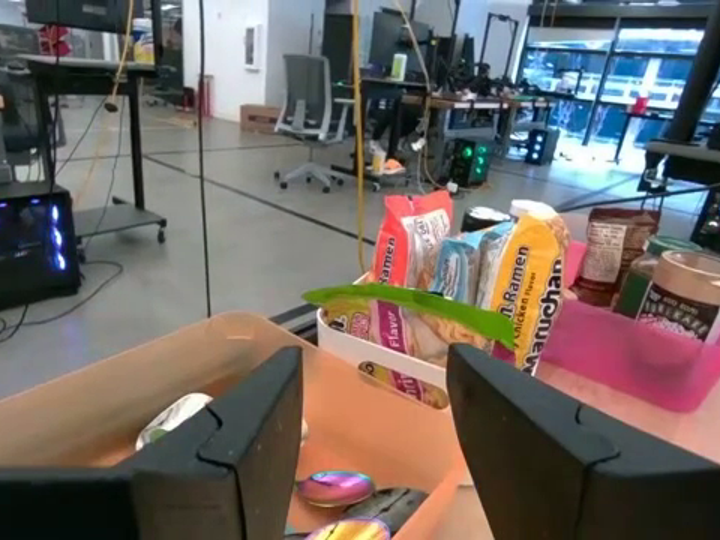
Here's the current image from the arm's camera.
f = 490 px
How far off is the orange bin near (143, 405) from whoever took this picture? Around 296 millimetres
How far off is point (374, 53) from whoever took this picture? Around 4230 millimetres
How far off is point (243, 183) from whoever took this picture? Around 4200 millimetres
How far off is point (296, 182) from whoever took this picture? Around 4444 millimetres
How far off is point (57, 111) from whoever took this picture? Around 2404 millimetres
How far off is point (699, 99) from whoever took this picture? Around 1031 millimetres
